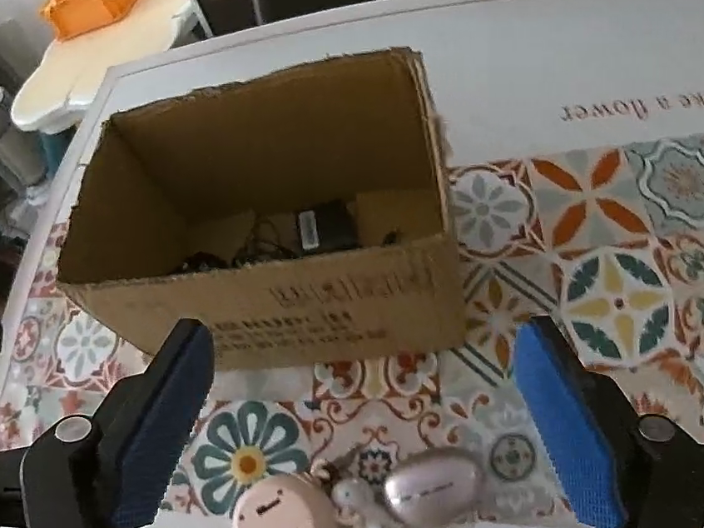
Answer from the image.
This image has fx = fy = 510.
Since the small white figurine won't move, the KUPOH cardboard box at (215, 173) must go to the right in the image to meet it.
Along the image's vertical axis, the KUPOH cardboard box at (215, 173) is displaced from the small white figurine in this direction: up.
